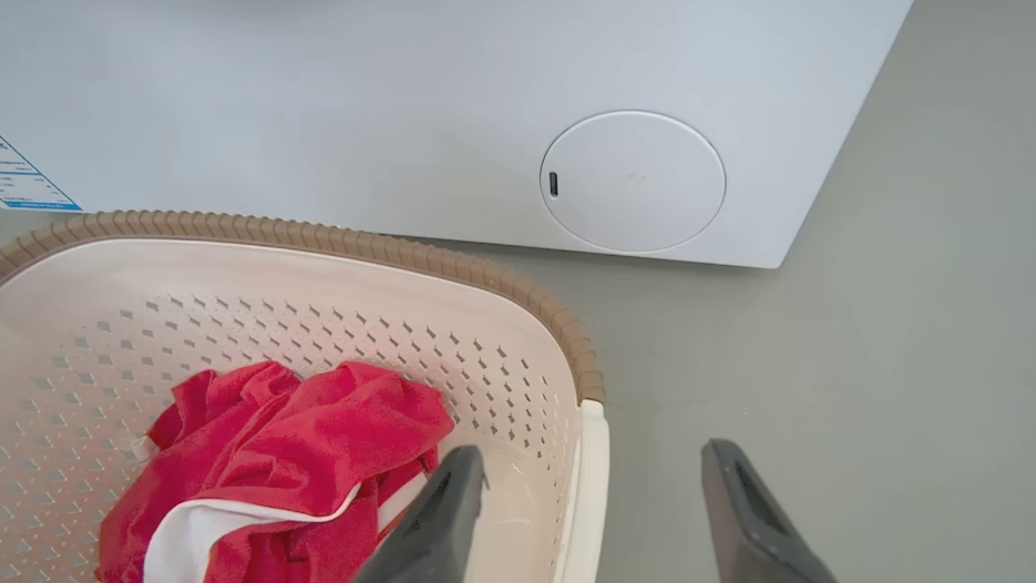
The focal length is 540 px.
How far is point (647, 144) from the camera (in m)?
0.265
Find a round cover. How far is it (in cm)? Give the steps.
Pixel: (633, 181)
Endpoints: (541, 181), (726, 181)
Apparent span = 726 − 541 = 185 px
Actual span ≈ 10.0 cm
Distance = focal length × actual span ÷ apparent span = 540 × 10.0 ÷ 185 = 29.2 cm
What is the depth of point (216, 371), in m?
0.278
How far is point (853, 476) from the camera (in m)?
0.342
